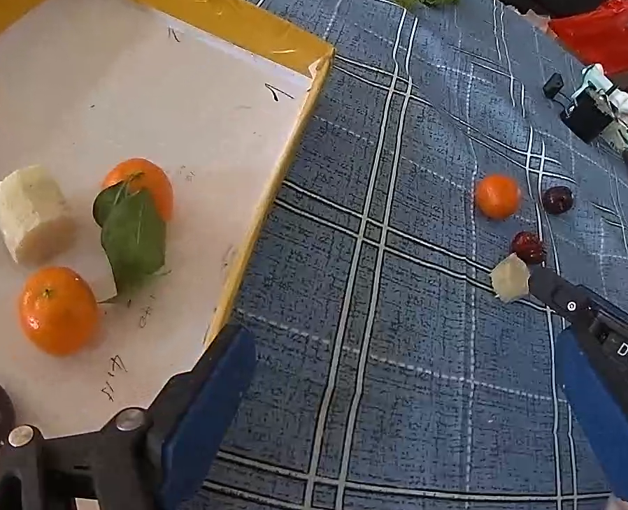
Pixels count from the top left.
Okay, how far behind the spot at (43,239) does the spot at (517,290) sit, in centimetres? Format: JSON
=> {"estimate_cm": 10.7}
camera to the spot at (415,279) distance pls
(Unit: centimetres) Format: JSON
=> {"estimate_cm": 25.7}
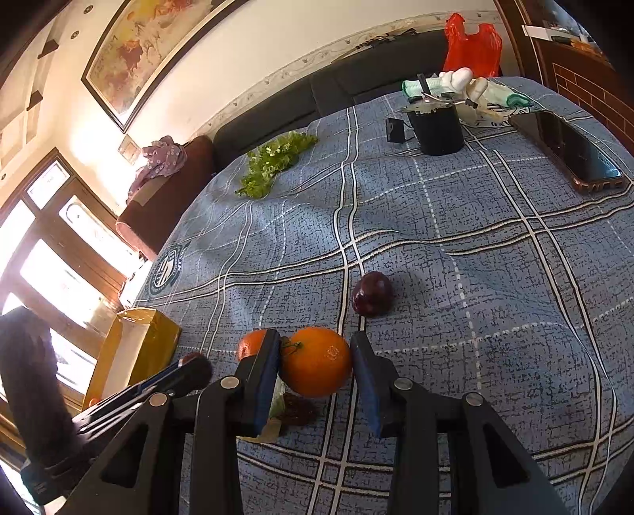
Okay, how far behind the spot at (412,121) does the spot at (365,98) sit, in centimetres? Format: JSON
=> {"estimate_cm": 80.2}
camera to the spot at (135,284) distance pls
(Unit: centimetres) Format: JSON
=> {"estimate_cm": 186.2}
